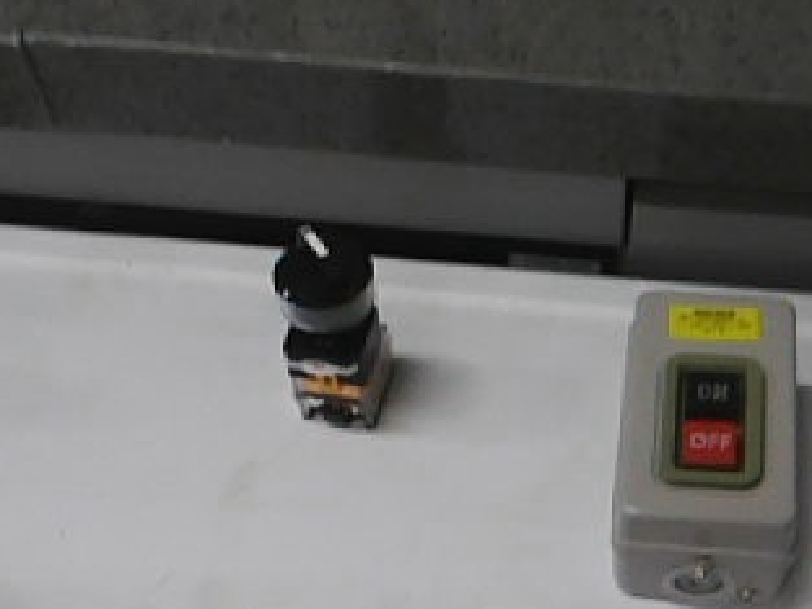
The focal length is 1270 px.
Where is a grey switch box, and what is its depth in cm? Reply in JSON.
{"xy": [709, 418], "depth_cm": 41.4}
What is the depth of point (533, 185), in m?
0.506
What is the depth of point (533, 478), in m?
0.467
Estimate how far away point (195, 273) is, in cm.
53.3
